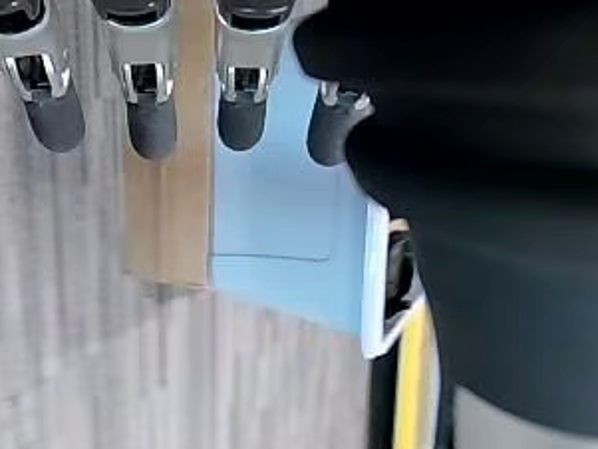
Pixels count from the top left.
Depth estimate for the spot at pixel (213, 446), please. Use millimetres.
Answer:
The depth is 1269 millimetres.
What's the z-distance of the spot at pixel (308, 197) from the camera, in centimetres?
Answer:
Close to 82.6 centimetres.
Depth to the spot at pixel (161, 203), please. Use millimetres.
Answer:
Looks like 914 millimetres.
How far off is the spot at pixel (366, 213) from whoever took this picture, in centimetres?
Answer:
Roughly 79.9 centimetres from the viewpoint.
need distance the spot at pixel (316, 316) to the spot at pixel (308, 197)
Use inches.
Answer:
Approximately 6.4 inches.
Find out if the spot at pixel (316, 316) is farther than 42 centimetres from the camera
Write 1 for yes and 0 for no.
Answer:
1
